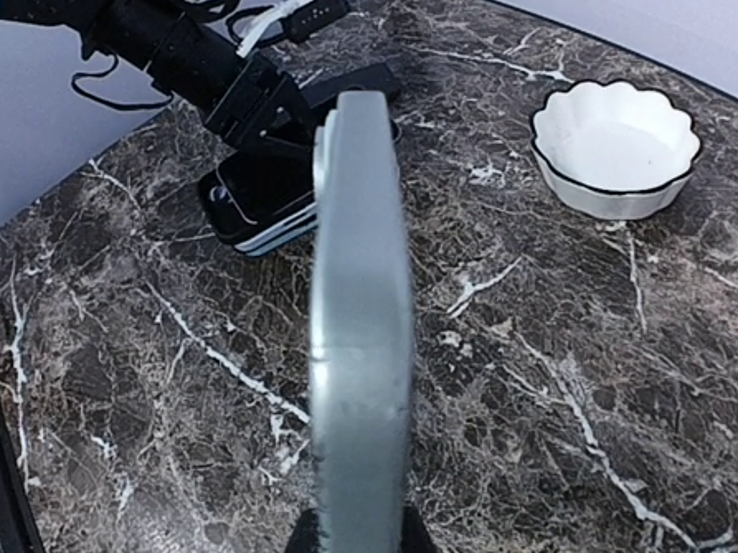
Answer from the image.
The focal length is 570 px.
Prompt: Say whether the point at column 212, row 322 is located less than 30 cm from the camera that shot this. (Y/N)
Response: N

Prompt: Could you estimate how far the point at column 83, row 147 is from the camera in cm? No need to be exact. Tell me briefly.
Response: Maybe 67 cm.

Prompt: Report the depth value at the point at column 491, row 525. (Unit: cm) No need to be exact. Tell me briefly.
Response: 30 cm or so.

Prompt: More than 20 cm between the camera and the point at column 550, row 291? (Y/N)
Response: Y

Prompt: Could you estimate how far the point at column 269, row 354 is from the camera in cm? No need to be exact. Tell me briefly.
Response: Approximately 40 cm.

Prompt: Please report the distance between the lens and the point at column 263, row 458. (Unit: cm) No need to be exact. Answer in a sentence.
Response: I'd estimate 36 cm.

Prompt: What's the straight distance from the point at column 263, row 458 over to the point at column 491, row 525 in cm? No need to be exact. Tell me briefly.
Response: Approximately 15 cm.

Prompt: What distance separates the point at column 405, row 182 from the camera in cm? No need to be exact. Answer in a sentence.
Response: That's 48 cm.

